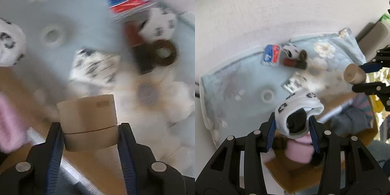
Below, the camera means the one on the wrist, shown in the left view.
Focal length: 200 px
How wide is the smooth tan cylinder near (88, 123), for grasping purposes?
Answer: 3.1 centimeters
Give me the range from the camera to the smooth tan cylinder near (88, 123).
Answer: 10.4 centimeters
